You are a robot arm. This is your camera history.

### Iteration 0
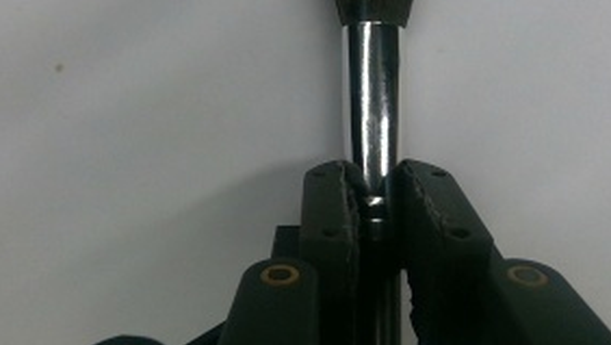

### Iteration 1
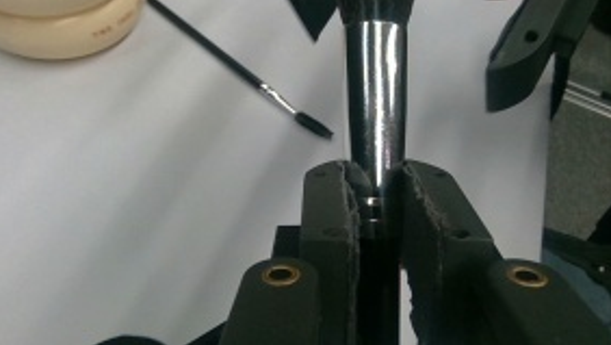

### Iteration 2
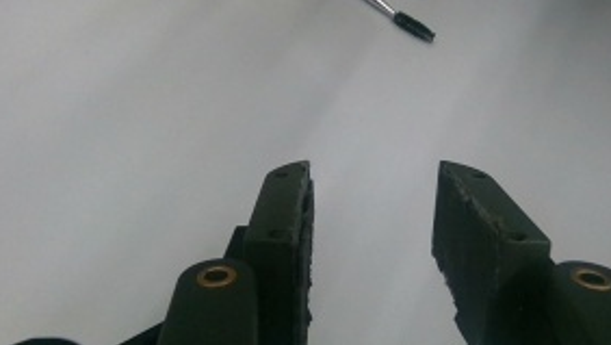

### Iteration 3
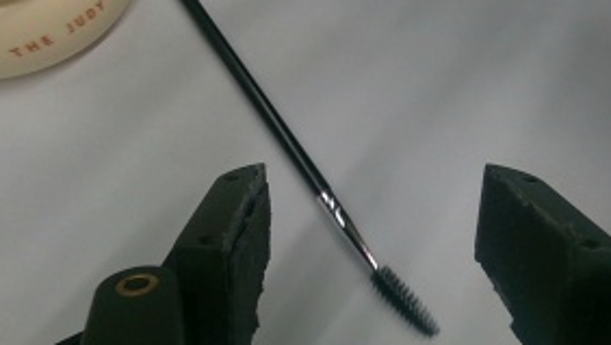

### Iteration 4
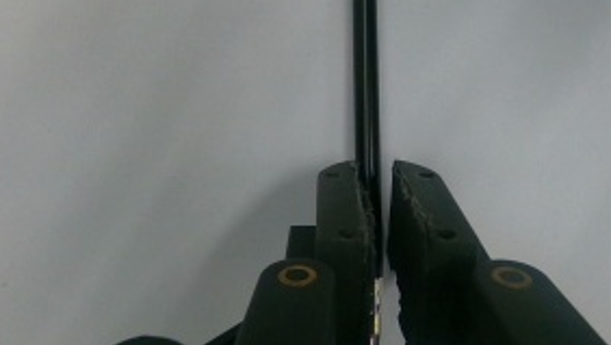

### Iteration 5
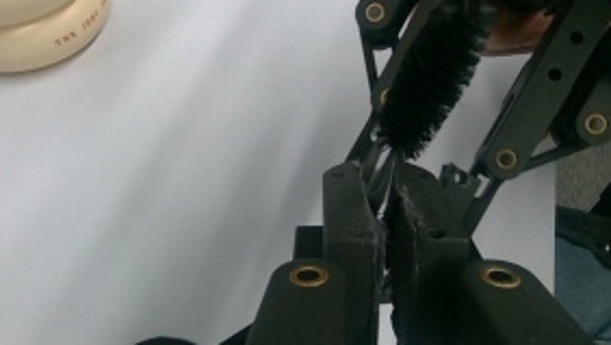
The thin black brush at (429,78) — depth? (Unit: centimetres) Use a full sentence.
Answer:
The distance from the camera to the thin black brush at (429,78) is 9.2 centimeters.
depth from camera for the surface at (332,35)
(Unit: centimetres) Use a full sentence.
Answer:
The distance from the camera to the surface at (332,35) is 31.5 centimeters.
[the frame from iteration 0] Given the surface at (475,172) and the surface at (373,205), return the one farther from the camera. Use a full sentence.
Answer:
For the surface at (475,172) versus the surface at (373,205), the deeper object is the surface at (475,172).
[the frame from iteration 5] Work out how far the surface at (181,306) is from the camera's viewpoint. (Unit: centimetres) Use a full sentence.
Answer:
The depth of the surface at (181,306) is 21.9 centimeters.
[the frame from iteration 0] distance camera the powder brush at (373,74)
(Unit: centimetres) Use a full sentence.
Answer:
Relative to the camera, the powder brush at (373,74) sits at a depth of 8.5 centimeters.
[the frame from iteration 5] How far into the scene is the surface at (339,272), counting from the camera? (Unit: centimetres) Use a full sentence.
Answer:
The depth of the surface at (339,272) is 7.2 centimeters.
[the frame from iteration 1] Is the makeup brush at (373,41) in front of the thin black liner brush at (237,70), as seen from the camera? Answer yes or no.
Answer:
yes
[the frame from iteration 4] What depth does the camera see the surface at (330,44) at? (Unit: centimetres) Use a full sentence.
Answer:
Measured from the camera, the surface at (330,44) is 11.3 centimeters away.
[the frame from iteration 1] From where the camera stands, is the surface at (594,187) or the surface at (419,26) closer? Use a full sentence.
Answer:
Comparing the surface at (594,187) with the surface at (419,26), the nearer to the camera is the surface at (419,26).
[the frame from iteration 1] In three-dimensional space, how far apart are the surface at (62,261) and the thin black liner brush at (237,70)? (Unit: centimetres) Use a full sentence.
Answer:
The distance separating the surface at (62,261) and the thin black liner brush at (237,70) is roughly 15.3 centimeters.
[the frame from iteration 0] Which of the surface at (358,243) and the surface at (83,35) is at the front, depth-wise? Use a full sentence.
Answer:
Between the surface at (358,243) and the surface at (83,35), the one more in the foreground is the surface at (358,243).
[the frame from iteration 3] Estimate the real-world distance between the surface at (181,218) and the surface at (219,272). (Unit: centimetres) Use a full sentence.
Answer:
Taking depth into account, the surface at (181,218) and the surface at (219,272) are 8.8 centimeters apart.
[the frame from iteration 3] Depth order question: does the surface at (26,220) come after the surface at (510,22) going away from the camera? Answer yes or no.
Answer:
no
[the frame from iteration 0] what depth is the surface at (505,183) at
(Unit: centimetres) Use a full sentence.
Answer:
The surface at (505,183) lies at roughly 10.9 centimeters from the camera.
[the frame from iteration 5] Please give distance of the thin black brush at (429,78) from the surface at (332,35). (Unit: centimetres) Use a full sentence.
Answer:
The 3D distance between the thin black brush at (429,78) and the surface at (332,35) comes to 23.5 centimeters.
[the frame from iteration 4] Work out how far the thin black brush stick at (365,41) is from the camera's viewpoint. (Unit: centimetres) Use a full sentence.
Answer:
The photo places the thin black brush stick at (365,41) at a depth of 11.2 centimeters.
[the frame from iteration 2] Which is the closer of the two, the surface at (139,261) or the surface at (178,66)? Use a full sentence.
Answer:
Comparing the surface at (139,261) and the surface at (178,66), the smaller distance from the camera belongs to the surface at (139,261).
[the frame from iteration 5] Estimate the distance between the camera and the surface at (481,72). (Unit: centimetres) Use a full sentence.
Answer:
The surface at (481,72) has a depth from the camera of 31.7 centimeters.
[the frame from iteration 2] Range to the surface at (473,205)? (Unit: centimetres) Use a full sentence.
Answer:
The camera depth at the surface at (473,205) is 8.3 centimeters.
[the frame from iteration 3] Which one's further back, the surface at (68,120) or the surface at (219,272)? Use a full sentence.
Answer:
Ranking the surface at (68,120) and the surface at (219,272) by depth, the farther comes out as the surface at (68,120).
